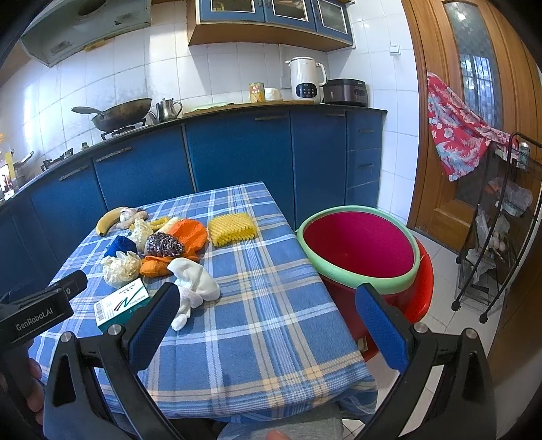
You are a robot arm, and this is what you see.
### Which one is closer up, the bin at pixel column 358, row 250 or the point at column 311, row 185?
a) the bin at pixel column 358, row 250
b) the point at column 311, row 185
a)

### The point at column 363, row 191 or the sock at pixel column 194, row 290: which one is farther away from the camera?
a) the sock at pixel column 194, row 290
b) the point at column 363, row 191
b)

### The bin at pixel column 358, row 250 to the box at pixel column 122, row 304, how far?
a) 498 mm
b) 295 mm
a)

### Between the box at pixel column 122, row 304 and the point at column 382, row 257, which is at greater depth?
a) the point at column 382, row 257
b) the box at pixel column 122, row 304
a)

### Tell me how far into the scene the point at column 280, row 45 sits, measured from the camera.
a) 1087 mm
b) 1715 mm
a)

